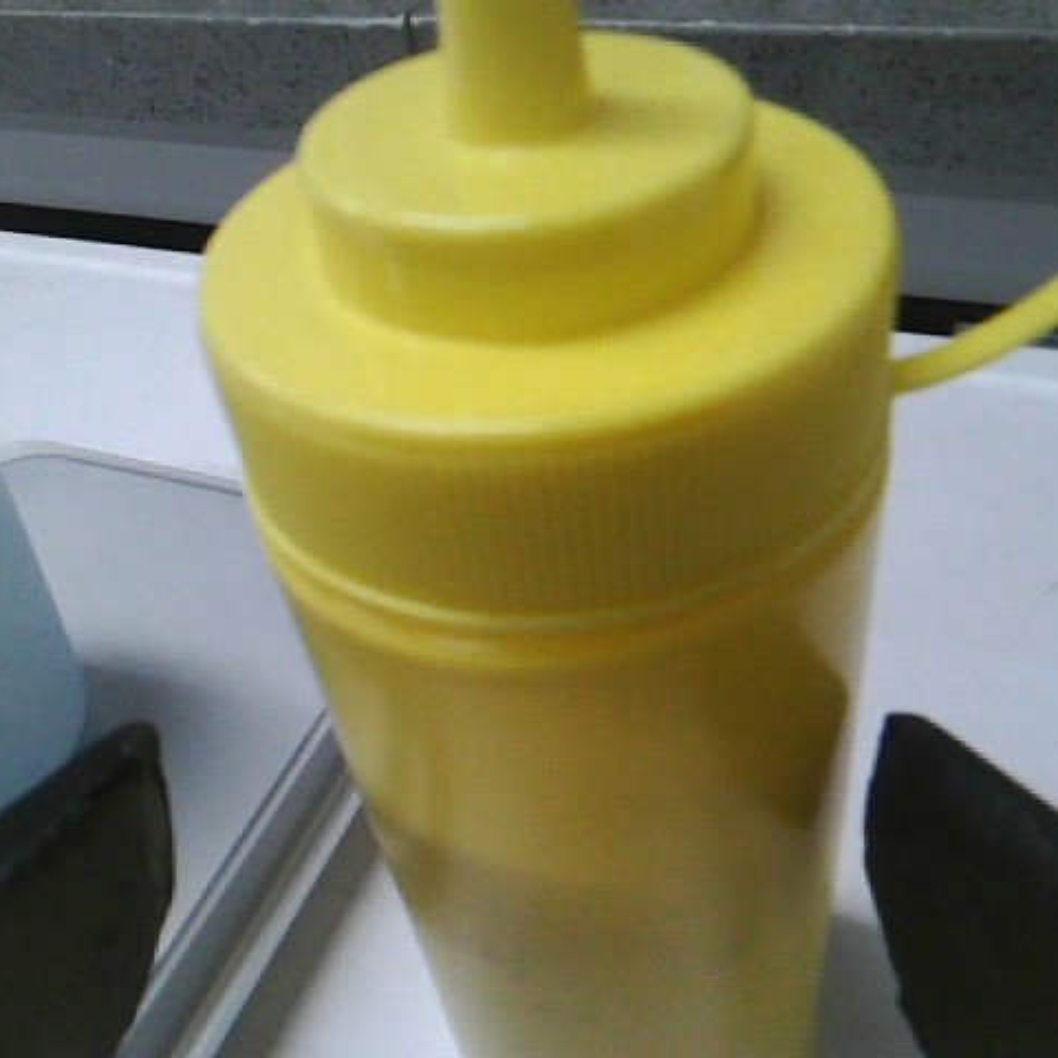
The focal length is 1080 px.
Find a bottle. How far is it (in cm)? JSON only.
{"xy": [552, 314], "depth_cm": 7.7}
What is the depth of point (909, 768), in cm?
10.3
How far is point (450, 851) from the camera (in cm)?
11.4
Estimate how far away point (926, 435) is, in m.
0.314
